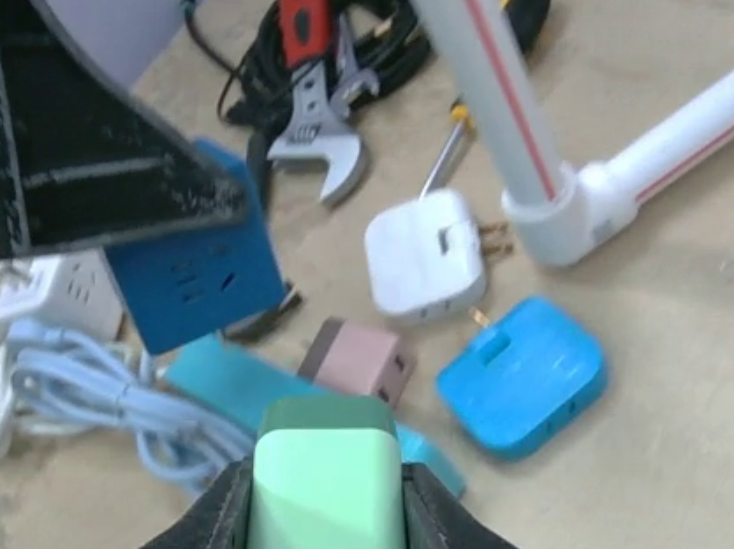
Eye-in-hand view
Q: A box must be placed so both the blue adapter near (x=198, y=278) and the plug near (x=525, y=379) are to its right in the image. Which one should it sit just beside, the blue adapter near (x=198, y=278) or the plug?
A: The blue adapter
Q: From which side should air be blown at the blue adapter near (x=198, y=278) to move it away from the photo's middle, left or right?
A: Right
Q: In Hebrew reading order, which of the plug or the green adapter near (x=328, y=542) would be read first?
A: The plug
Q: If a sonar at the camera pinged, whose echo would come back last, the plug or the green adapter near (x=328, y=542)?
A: The plug
